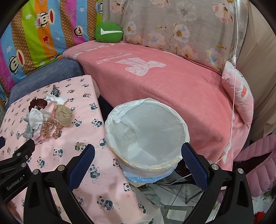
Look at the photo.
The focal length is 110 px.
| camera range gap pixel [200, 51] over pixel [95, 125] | 35.7cm |
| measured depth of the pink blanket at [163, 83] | 44.3cm |
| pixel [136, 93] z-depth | 46.3cm |
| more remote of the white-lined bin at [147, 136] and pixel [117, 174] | the white-lined bin at [147, 136] |
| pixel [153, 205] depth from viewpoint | 21.4cm |
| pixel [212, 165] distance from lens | 6.5cm |
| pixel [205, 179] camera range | 5.8cm |
